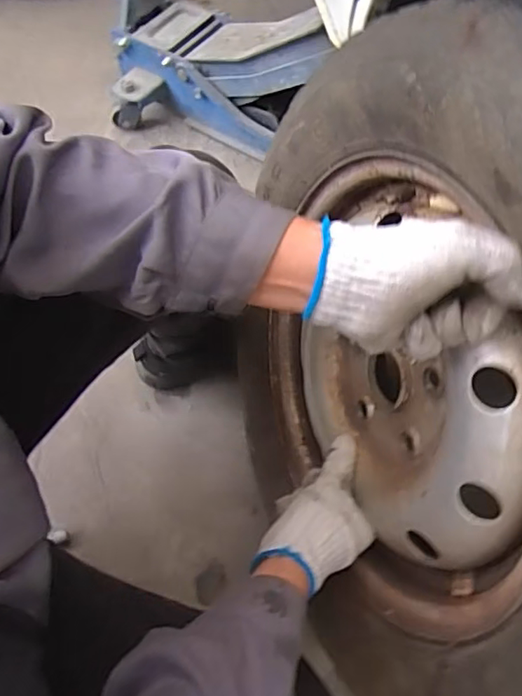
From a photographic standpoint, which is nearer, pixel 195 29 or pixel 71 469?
pixel 71 469

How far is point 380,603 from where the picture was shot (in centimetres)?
50.3

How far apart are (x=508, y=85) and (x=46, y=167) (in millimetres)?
271

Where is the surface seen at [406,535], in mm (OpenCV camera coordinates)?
(117, 145, 463)

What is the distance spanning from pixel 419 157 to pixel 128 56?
834 millimetres

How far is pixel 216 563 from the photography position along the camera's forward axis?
0.75 metres

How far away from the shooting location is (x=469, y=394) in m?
0.37

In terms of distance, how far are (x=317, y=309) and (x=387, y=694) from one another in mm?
332

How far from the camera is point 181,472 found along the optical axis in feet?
2.64

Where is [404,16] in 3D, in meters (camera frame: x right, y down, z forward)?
(0.108, -0.249, 0.377)

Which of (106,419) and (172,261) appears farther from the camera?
(106,419)

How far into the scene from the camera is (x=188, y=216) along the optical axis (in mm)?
322

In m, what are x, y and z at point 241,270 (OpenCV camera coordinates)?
(-0.011, -0.047, 0.323)

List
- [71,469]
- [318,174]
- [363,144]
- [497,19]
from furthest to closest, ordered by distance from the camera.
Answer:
[71,469] > [318,174] > [363,144] > [497,19]

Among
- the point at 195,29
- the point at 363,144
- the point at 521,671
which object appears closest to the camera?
the point at 521,671

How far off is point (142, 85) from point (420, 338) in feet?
2.89

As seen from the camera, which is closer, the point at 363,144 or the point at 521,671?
the point at 521,671

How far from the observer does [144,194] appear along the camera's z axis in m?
0.32

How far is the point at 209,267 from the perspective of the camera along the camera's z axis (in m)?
0.33

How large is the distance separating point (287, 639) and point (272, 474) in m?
0.23

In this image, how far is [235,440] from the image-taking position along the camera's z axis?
814 mm

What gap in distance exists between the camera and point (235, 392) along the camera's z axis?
2.766 ft

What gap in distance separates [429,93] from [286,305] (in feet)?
0.56
